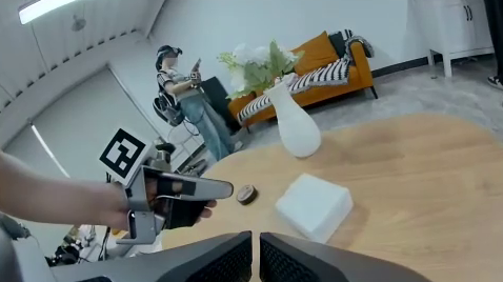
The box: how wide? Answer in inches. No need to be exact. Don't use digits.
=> Four inches.
